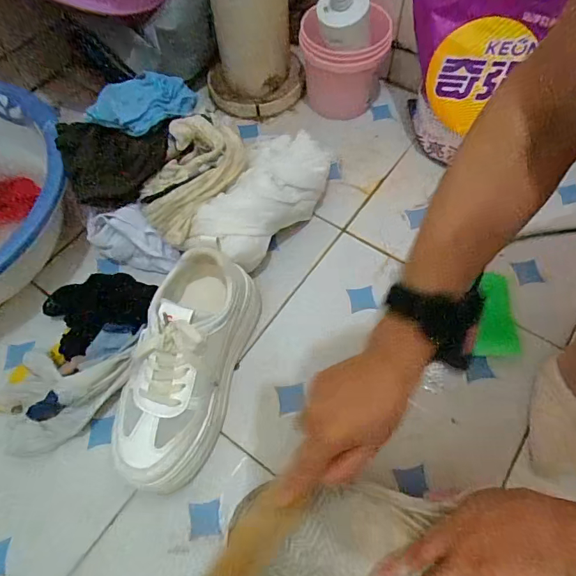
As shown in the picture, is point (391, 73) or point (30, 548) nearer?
point (30, 548)

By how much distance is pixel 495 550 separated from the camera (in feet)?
1.022

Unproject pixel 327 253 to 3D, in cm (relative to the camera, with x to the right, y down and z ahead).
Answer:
(5.2, -4.5, 56.6)

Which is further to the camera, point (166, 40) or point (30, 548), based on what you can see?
point (166, 40)

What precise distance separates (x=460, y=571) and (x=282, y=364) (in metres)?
0.259

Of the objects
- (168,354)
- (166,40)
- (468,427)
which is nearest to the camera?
(168,354)

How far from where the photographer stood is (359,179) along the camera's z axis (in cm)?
62.5

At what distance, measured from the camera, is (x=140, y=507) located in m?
0.437

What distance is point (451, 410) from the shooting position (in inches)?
18.59

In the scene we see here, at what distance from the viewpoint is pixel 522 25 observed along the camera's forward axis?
0.473 meters

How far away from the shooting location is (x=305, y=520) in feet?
1.213

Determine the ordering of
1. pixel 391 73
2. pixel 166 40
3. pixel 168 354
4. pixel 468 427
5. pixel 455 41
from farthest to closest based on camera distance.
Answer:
pixel 391 73
pixel 166 40
pixel 455 41
pixel 468 427
pixel 168 354

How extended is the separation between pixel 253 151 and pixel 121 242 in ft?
0.657

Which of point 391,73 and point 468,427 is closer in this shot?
point 468,427

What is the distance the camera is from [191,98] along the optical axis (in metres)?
0.542

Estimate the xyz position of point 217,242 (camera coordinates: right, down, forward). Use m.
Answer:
(-0.072, -0.046, 0.443)

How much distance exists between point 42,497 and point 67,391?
0.360 feet

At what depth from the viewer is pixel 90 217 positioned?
0.543 m

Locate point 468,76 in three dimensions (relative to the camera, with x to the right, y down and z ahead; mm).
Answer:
(218, -255, 524)

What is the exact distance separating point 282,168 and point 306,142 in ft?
0.224

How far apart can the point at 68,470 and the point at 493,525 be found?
40.5 centimetres

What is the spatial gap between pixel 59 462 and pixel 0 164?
1.372 feet

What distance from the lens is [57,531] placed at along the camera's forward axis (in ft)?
1.430
